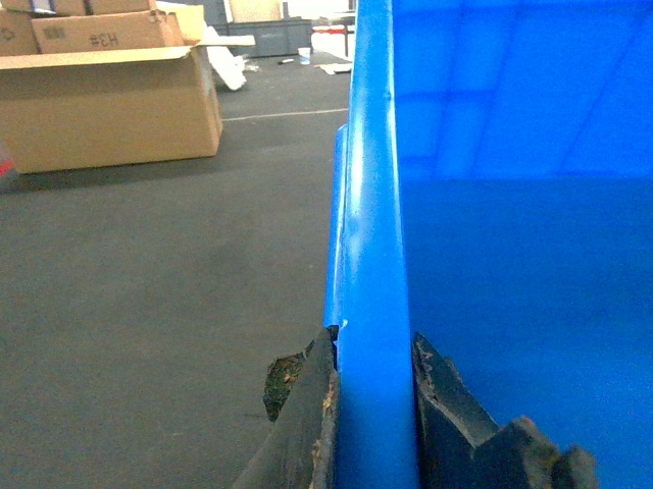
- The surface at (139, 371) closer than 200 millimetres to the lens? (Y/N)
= N
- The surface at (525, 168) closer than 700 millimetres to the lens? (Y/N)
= Y
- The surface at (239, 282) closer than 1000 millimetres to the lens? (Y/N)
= Y
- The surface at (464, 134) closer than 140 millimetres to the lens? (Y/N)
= N
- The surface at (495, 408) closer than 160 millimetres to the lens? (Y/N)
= N
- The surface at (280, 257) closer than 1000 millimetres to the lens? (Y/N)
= Y
